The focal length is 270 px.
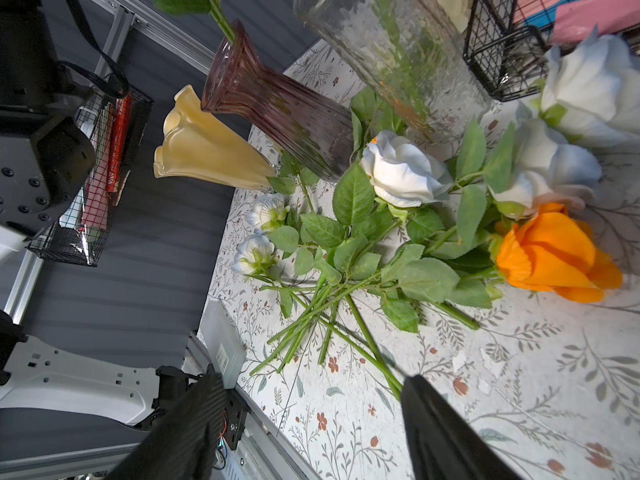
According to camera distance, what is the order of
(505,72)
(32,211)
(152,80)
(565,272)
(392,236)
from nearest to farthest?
1. (565,272)
2. (32,211)
3. (505,72)
4. (392,236)
5. (152,80)

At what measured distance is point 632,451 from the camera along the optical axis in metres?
0.161

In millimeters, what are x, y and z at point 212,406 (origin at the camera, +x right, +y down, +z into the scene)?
(-36, 52, 90)

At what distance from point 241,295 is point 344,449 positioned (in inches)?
14.44

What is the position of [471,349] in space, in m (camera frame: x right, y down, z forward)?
(0.129, 0.087, 0.234)

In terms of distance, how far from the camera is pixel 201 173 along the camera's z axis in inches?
17.34

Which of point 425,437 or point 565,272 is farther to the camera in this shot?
point 565,272

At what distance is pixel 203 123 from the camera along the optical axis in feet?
1.364

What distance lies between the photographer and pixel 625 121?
16.5cm

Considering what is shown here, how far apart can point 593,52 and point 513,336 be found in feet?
0.598

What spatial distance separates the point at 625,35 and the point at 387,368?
0.312 metres

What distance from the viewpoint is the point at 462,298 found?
0.242 meters

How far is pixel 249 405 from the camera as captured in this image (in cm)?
46.8

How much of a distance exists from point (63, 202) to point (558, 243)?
335mm

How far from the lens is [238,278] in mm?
622

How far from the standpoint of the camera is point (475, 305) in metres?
0.235

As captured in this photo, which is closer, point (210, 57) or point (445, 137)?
point (445, 137)
